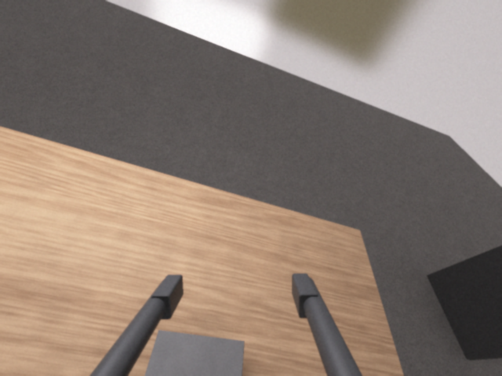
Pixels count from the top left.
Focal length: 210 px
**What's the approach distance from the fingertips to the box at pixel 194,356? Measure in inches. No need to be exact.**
3 inches

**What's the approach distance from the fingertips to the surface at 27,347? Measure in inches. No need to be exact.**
4 inches

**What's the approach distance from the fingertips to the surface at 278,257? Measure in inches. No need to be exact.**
10 inches

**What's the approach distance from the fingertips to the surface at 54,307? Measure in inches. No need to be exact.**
5 inches

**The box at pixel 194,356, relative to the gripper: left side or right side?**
Left

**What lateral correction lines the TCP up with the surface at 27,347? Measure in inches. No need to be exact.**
9 inches to the left

